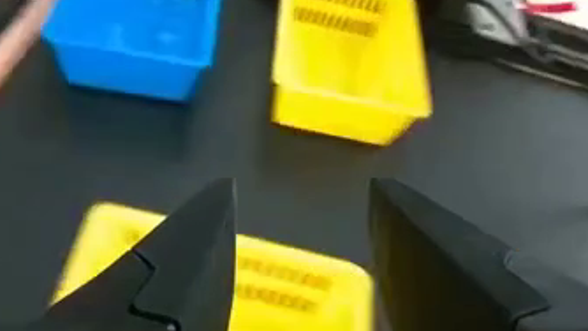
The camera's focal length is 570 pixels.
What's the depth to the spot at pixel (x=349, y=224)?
I'd say 16.2 in.
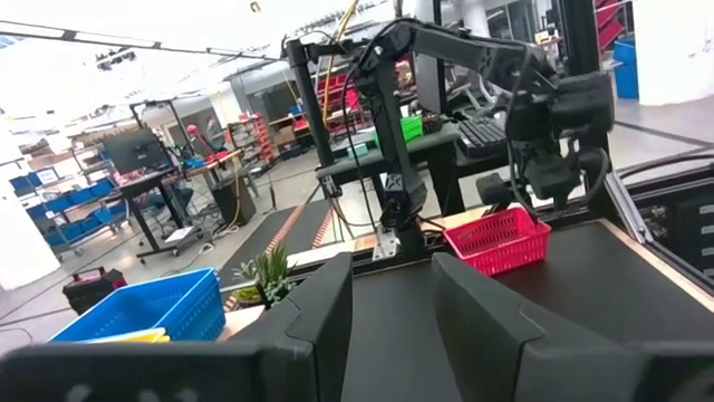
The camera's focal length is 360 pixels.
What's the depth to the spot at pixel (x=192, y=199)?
I'd say 192.9 in.
